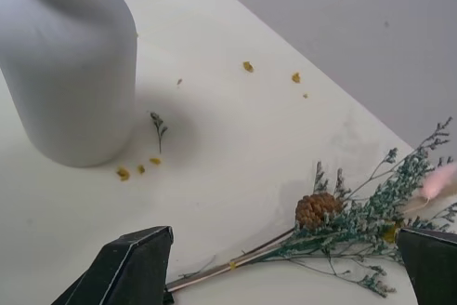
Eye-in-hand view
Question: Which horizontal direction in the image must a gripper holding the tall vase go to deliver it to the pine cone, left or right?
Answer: right

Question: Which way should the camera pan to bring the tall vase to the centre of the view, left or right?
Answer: left

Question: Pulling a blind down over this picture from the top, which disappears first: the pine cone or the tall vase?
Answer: the tall vase

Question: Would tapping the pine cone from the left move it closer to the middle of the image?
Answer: no

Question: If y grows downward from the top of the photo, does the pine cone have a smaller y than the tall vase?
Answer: no

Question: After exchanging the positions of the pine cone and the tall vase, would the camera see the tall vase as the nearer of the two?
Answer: no

